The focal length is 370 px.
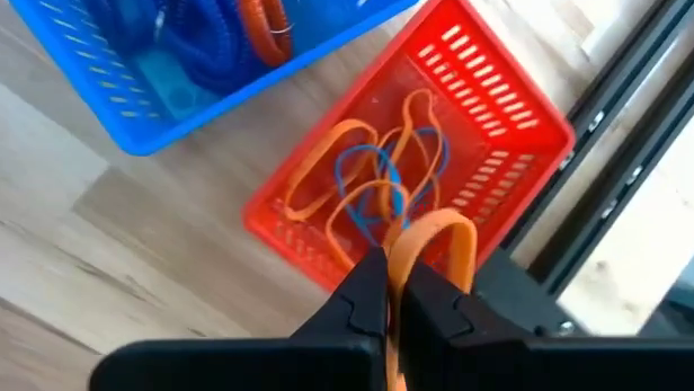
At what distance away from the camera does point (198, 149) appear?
20.9 centimetres

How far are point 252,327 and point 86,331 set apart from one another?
0.089 meters

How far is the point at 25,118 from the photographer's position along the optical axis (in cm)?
18.8

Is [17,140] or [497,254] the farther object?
[497,254]

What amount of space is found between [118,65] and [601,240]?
1.072 ft

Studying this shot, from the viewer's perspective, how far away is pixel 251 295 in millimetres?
225

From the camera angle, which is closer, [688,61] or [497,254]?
[497,254]

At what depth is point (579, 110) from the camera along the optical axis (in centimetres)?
25.8

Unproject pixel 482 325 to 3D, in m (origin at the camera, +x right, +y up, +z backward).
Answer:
(0.023, -0.022, -0.061)

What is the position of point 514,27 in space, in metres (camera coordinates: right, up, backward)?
(0.116, 0.117, -0.248)

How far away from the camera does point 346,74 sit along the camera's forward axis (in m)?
0.224

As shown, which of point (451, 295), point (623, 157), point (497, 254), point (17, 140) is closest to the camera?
point (451, 295)

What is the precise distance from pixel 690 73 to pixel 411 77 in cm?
22.9

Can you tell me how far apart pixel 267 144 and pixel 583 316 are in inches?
11.10

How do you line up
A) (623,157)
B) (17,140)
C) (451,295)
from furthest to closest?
(623,157) → (17,140) → (451,295)

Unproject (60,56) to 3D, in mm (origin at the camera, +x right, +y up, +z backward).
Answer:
(-109, 53, -141)

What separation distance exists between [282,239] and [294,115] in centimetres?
8.2

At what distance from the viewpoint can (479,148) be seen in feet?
0.811

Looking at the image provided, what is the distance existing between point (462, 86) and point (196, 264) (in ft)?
0.632

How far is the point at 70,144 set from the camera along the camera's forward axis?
19.4 centimetres

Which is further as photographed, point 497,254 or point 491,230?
point 497,254

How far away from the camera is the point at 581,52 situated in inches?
10.37

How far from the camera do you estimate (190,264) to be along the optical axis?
0.214 m
